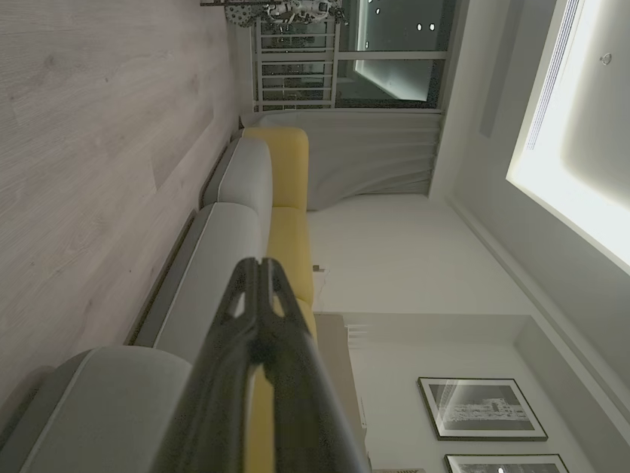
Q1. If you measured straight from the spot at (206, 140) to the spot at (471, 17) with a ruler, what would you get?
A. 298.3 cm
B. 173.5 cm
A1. A

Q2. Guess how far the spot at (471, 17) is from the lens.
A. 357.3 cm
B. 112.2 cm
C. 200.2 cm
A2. A

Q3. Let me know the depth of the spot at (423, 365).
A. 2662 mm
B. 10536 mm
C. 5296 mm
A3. A

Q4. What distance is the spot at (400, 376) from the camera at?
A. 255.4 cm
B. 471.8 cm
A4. A

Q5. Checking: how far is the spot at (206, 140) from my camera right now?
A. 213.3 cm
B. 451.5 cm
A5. A

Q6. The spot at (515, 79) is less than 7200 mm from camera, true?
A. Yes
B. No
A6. A

